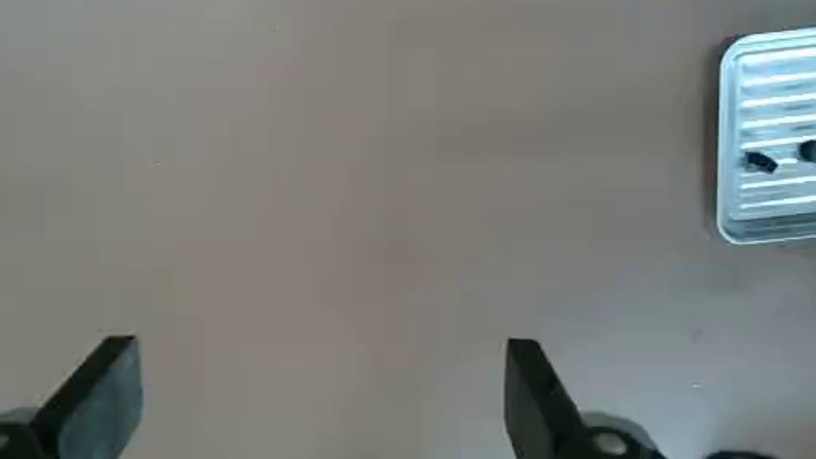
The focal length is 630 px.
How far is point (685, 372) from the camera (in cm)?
63.8
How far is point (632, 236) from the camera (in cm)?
60.4
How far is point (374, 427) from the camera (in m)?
0.655
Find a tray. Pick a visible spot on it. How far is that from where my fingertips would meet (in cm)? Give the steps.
Where the fingertips would meet: pixel (326, 348), depth ≈ 15.6 cm
Tray: pixel (800, 133), depth ≈ 57.6 cm
Ahead = object depth - fingertip depth = 57.6 - 15.6 = 42.0 cm
Right of the fingertips ≈ 41.7 cm
Down from the fingertips ≈ -6.1 cm
Total distance = √(ahead² + right² + down²) = √(42.0² + 41.7² + (-6.1)²) = 59.5 cm
